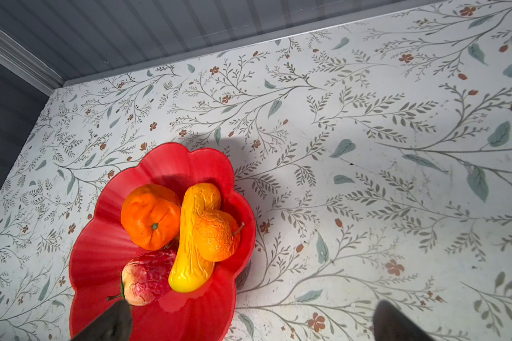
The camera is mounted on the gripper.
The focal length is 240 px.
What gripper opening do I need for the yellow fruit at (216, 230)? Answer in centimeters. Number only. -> 4.8
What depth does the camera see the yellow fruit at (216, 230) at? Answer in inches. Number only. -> 9.7
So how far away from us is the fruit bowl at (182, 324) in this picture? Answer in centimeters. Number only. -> 26.7
